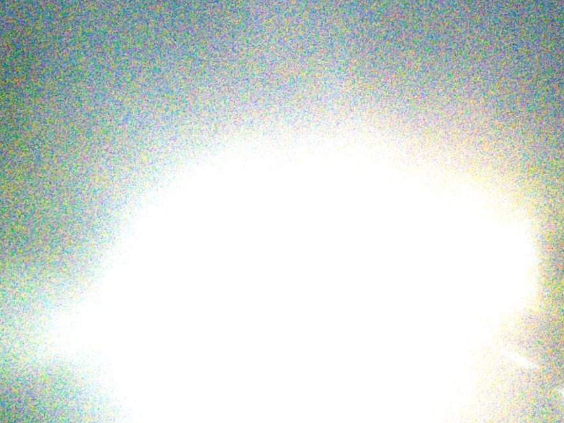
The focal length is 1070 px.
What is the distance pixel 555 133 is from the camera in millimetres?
55672

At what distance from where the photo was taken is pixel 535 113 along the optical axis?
2197 inches

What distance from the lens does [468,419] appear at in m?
10.2

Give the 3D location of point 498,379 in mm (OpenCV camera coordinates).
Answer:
(11563, 8562, 55981)

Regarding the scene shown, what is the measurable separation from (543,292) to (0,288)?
29.3 m

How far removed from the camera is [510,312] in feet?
184

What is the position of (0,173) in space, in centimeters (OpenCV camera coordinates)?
(-1042, -132, 4148)

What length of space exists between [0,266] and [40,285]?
3.36 m

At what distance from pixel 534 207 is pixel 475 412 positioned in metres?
47.1

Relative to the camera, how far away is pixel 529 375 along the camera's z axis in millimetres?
55530

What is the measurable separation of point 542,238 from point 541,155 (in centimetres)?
427

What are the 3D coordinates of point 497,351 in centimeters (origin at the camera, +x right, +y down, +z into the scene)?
(1153, 712, 5602)

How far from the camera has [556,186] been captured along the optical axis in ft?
183

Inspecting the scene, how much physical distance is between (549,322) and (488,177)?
26.7 ft

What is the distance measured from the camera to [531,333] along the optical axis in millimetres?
55667

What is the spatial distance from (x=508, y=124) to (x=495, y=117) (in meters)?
0.80

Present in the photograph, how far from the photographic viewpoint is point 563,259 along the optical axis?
55.5 meters

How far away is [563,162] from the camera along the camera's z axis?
55.6 m
